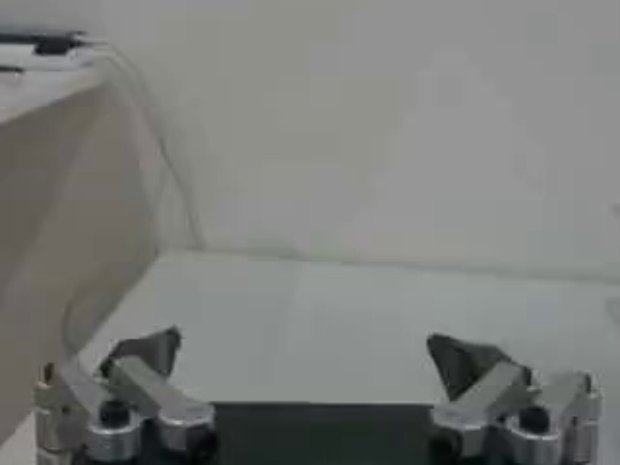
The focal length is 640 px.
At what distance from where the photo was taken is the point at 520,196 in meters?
0.652

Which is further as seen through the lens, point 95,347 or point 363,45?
point 363,45

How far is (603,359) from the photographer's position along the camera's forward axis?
0.529 metres

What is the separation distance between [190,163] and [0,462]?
0.364 meters

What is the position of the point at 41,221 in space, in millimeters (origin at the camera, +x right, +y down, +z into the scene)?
(-313, -13, 731)

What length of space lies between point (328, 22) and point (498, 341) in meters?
0.339

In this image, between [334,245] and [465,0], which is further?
[334,245]

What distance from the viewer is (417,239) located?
0.679 meters

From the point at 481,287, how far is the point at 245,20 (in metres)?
0.357

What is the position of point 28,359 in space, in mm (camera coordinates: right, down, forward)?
(-352, 158, 792)

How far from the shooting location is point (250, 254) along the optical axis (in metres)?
0.706

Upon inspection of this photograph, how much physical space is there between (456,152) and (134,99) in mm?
342

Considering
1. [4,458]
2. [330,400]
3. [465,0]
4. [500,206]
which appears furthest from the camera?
[500,206]

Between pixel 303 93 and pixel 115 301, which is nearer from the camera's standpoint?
pixel 303 93

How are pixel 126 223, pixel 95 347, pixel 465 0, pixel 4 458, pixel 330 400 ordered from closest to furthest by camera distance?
1. pixel 4 458
2. pixel 330 400
3. pixel 95 347
4. pixel 465 0
5. pixel 126 223

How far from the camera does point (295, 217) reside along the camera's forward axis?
2.264 feet

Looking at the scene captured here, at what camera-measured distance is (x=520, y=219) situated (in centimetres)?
66.0

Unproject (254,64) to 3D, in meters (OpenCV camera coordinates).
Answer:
(-0.057, -0.172, 0.646)

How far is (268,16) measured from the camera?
63.1 centimetres

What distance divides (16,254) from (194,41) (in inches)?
13.26

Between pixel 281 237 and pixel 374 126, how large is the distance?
155 mm

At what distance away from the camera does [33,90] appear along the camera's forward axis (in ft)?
1.689

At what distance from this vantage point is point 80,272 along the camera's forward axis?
745mm
